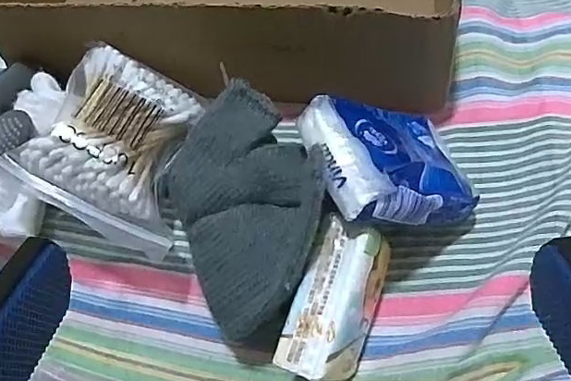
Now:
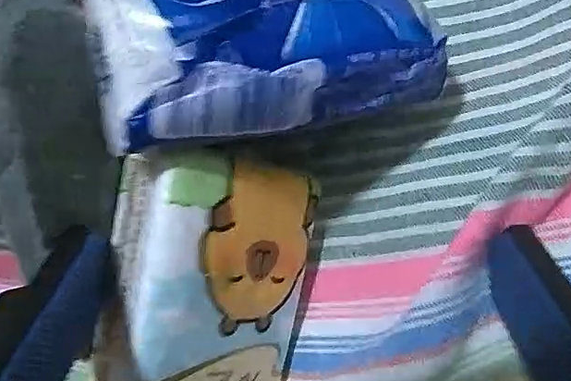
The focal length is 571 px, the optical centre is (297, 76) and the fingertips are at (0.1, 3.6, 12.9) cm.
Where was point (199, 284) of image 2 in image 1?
[362, 297]
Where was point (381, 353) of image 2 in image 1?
[424, 343]
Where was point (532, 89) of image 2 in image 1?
[511, 225]
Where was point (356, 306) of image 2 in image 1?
[406, 320]
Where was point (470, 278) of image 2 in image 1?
[483, 311]
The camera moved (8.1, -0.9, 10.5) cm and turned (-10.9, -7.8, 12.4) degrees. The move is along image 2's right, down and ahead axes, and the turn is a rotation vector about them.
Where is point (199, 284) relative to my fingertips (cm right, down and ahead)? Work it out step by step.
Same point in image 1: (362, 297)
Lens distortion: large, but it has little effect on this depth
Corrected for the turn = (362, 297) rotated by (10.9, 7.8, -12.4) degrees = (471, 158)
Parallax in x = 471 - 199 = 272 px
Pixels from centre = 471 - 297 = 174 px
Depth = (focal length · move right - pixels from centre · move ahead) / parallax = (571 · 8.1 - 174 · 10.5) / 272 = (4625.1 - 1827) / 272 = 2798.1 / 272 = 10.3 cm
Right of the camera ≈ -1.9 cm
Down from the camera ≈ 4.0 cm
Offset = (right, down, depth) - fingertips = (-1.9, 4.0, 10.3) - (0.1, 3.6, 12.9) = (-2.0, 0.4, -2.6) cm
Would closing now pinch that exact spot? maybe
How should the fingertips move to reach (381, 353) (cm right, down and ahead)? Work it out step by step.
Same point in image 1: (424, 343)
Lens distortion: too large to triangulate
Depth ≈ 11.5 cm
Right of the camera ≈ 1.9 cm
Down from the camera ≈ 6.1 cm
Offset = (right, down, depth) - fingertips = (1.9, 6.1, 11.5) - (0.1, 3.6, 12.9) = (1.8, 2.5, -1.4) cm
Would closing now pinch that exact spot? no
